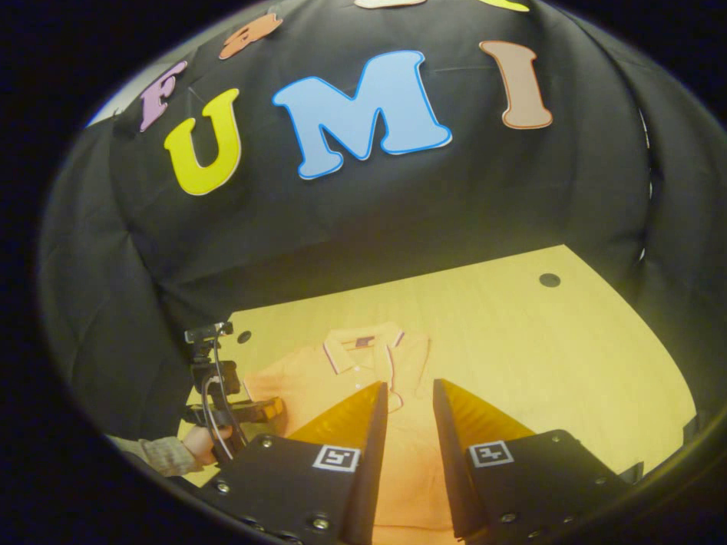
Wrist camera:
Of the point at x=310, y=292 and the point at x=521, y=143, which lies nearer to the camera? the point at x=521, y=143
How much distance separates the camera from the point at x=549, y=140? 0.403 metres
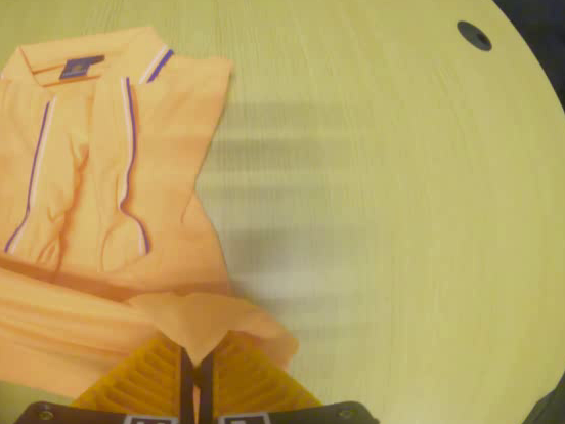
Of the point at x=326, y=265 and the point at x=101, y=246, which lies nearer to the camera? the point at x=101, y=246
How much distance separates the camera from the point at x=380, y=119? 0.267 metres
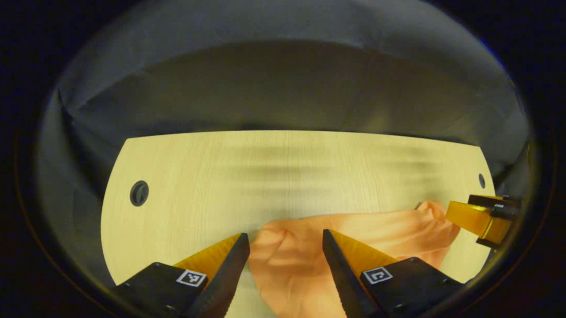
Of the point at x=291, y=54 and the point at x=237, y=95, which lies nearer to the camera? the point at x=291, y=54
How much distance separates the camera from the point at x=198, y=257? 0.088 metres
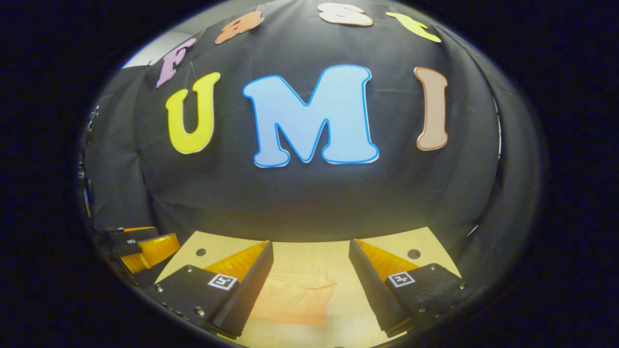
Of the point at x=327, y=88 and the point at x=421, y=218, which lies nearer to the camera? the point at x=327, y=88
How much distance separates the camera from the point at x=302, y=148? 0.493 metres
